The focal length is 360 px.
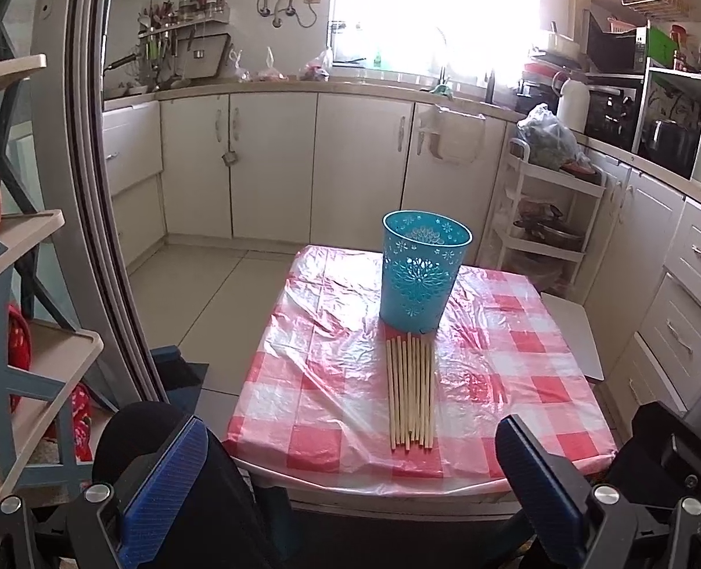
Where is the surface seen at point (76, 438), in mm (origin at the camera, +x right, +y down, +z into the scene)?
(-345, 183, 318)

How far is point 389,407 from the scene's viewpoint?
0.404 m

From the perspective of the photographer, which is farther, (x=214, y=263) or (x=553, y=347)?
(x=214, y=263)

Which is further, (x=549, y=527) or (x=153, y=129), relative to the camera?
(x=153, y=129)

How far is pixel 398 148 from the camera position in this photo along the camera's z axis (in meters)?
1.312

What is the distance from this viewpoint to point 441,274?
0.476m

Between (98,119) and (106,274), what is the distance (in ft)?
0.712

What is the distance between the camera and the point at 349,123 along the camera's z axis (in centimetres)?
128.5

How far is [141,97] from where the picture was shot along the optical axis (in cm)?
113.2

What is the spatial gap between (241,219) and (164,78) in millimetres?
996

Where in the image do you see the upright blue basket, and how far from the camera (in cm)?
[423, 277], 47.7 cm

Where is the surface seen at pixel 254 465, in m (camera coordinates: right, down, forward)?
(-0.099, 0.184, 0.325)

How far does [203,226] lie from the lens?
61.74 inches

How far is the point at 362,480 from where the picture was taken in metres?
0.321

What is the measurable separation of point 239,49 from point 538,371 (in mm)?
1976

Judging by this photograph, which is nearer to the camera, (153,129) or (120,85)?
(153,129)

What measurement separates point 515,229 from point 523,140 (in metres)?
0.323

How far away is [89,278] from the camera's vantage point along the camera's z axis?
1.283 feet
